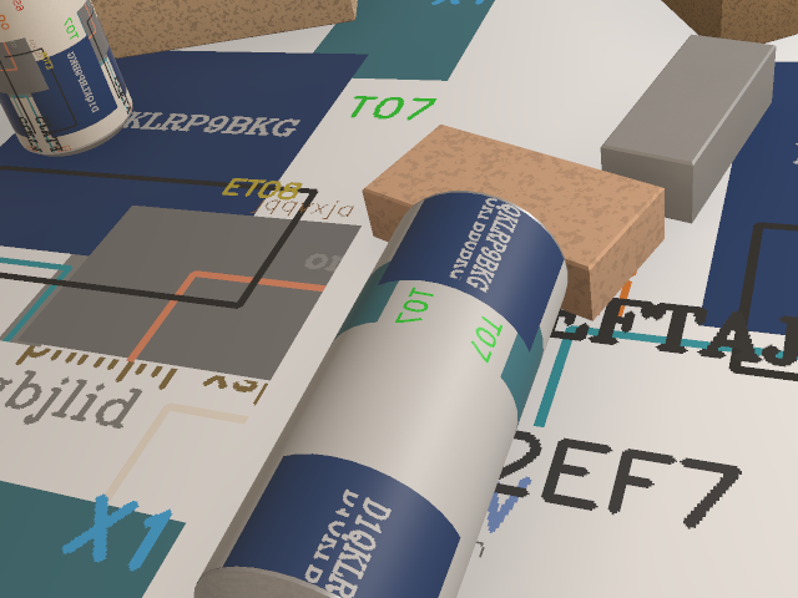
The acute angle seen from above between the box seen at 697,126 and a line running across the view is 56°.
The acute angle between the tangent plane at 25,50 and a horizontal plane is 90°.
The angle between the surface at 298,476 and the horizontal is 13°.
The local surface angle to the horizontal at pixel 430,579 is 69°.
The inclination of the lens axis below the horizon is 41°.
